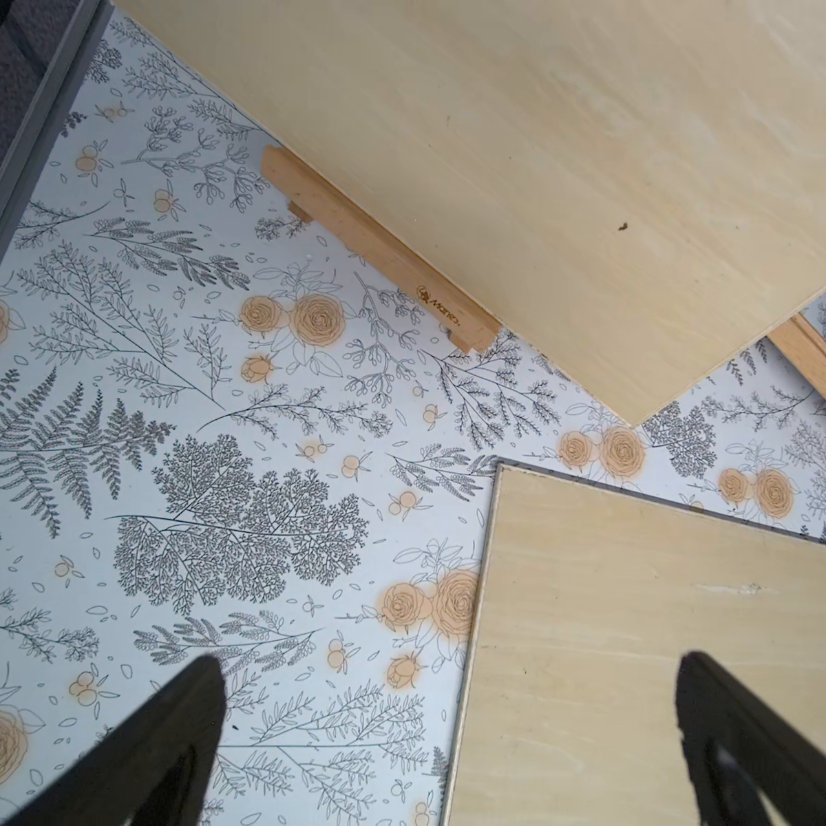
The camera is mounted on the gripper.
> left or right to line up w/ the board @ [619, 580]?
Right.
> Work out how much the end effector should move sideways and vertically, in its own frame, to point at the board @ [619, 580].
Right: 13.3 cm, then down: 18.1 cm.
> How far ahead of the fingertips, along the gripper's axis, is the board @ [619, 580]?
Approx. 19.9 cm.
